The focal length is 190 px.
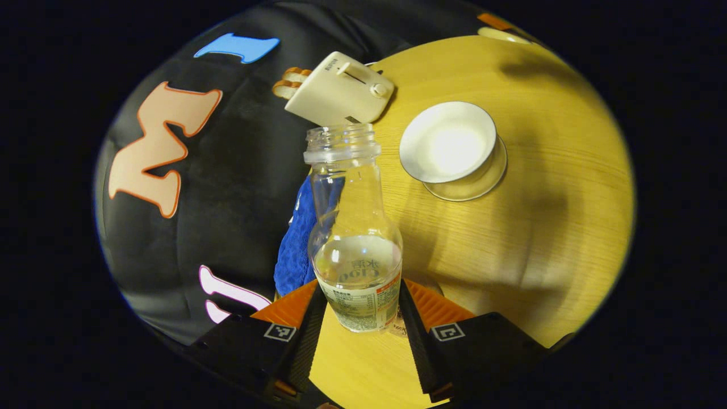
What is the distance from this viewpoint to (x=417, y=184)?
208 millimetres

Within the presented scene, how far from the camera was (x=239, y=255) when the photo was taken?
39.3 centimetres

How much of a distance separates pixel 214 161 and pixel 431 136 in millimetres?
457

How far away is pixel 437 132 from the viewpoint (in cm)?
15.1

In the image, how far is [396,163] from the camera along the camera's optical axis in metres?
0.24

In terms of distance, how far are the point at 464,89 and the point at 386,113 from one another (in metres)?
0.16

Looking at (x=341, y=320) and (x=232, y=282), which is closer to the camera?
(x=341, y=320)

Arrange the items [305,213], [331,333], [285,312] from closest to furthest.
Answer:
1. [285,312]
2. [331,333]
3. [305,213]

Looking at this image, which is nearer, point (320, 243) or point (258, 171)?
point (320, 243)

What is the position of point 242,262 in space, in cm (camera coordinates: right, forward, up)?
(-33.5, 39.9, -17.2)

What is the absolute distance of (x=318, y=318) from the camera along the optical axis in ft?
0.31

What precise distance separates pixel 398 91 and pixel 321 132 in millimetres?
326

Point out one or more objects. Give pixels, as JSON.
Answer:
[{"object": "clear plastic water bottle", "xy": [355, 238]}, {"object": "open white teacup", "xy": [448, 145]}]

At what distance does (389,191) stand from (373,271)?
16.3 cm

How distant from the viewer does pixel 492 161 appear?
131 millimetres

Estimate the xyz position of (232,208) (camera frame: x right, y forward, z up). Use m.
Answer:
(-0.327, 0.367, -0.004)

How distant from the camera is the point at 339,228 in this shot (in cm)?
9.2

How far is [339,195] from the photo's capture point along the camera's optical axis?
8.7cm
